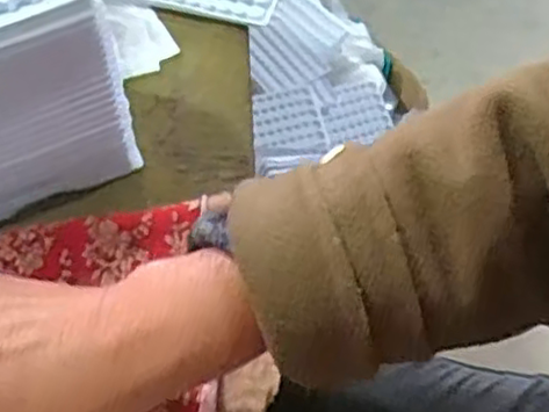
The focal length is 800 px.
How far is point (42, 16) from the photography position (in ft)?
1.27

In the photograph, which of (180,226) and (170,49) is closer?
(180,226)

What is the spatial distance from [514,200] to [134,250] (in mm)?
221

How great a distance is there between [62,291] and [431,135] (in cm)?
16.1

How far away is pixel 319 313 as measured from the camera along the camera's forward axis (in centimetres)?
29.7

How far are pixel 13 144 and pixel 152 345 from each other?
186 mm

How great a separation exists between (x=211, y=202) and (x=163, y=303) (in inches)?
6.24

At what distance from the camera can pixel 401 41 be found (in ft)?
5.69

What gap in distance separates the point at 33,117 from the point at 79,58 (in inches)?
1.74

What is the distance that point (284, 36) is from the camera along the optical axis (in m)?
1.06

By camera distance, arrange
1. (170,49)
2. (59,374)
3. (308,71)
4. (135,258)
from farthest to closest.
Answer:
(308,71)
(170,49)
(135,258)
(59,374)

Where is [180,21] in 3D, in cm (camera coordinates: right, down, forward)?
(-6.5, -12.9, 56.7)

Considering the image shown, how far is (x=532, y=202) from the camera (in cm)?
29.6

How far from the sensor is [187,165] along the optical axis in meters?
0.50

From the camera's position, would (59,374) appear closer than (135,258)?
Yes

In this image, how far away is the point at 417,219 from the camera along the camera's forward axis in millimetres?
300

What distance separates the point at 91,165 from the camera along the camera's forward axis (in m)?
0.47

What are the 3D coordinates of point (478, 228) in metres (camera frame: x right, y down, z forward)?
(0.077, 0.008, 0.295)

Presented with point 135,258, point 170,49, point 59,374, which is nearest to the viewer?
point 59,374

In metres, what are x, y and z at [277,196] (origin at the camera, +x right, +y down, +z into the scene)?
(0.002, -0.003, 0.311)

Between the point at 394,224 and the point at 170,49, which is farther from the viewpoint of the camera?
the point at 170,49

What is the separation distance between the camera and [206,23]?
56.6cm

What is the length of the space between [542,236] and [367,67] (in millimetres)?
815
